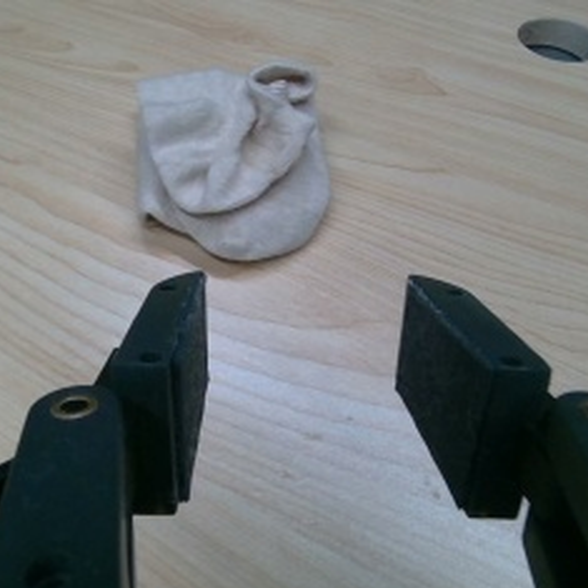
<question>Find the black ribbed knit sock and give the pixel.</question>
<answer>not found</answer>
